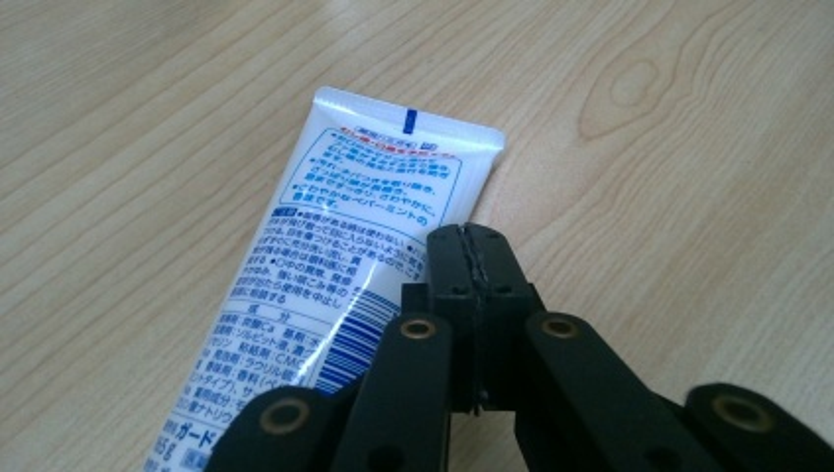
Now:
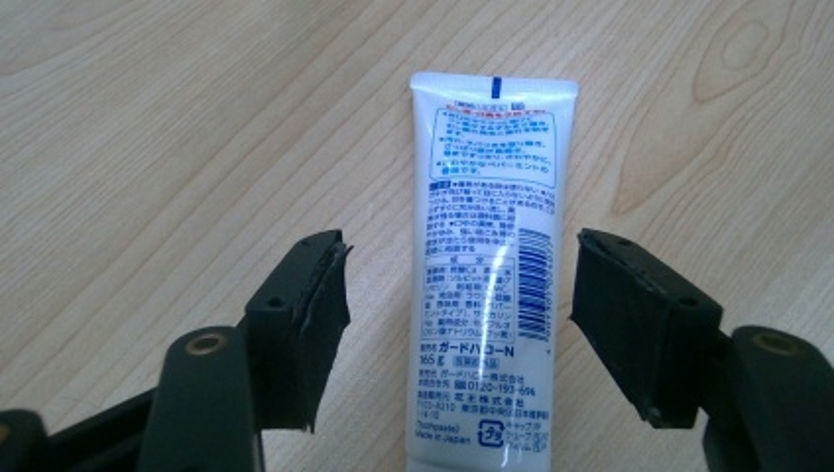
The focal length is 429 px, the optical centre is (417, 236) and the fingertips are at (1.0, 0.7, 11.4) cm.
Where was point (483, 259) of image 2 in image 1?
[290, 317]
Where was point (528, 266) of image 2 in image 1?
[347, 340]
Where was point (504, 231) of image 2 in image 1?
[335, 285]
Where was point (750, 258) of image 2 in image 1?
[643, 324]
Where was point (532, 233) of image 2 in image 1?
[373, 297]
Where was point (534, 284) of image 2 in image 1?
[344, 366]
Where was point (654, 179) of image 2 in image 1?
[534, 225]
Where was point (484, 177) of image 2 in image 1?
[339, 214]
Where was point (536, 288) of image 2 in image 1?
[345, 371]
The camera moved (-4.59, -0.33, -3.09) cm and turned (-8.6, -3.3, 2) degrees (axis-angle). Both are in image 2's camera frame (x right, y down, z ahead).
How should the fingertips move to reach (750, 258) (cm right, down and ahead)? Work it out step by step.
Same point in image 1: (643, 324)
Lens distortion: small
With the camera's turn undone = (643, 324) rotated by (8.6, 3.3, -2) degrees = (673, 252)
Shift in x = 673 - 750 = -77 px
Pixels from centre = 673 - 417 = 256 px
Depth = (focal length · move right - pixels from centre · move ahead) / shift = (429 · (-4.59) - 256 · (-3.09)) / (-77) = (-1969.11 - (-791.04)) / (-77) = -1178.07 / (-77) = 15.3 cm
Right of the camera = (x - centre x) · depth / focal length = (750 - 417) · 15.3 / 429 = 11.9 cm
Down from the camera = (y - centre y) · depth / focal length = (258 - 236) · 15.3 / 429 = 0.8 cm
From the fingertips = (right, down, depth) - fingertips = (11.9, 0.8, 15.3) - (1.0, 0.7, 11.4) = (10.9, 0.1, 3.9) cm
Between the fingers? no
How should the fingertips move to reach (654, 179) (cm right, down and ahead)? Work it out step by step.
Same point in image 1: (534, 225)
Lens distortion: small
With the camera's turn undone = (534, 225) rotated by (8.6, 3.3, -2) degrees = (562, 154)
Shift in x = 562 - 654 = -92 px
Pixels from centre = 562 - 417 = 145 px
Depth = (focal length · move right - pixels from centre · move ahead) / shift = (429 · (-4.59) - 145 · (-3.09)) / (-92) = (-1969.11 - (-448.05)) / (-92) = -1521.06 / (-92) = 16.5 cm
Right of the camera = (x - centre x) · depth / focal length = (654 - 417) · 16.5 / 429 = 9.1 cm
Down from the camera = (y - centre y) · depth / focal length = (179 - 236) · 16.5 / 429 = -2.2 cm
From the fingertips = (right, down, depth) - fingertips = (9.1, -2.2, 16.5) - (1.0, 0.7, 11.4) = (8.1, -2.9, 5.1) cm
Between the fingers? no
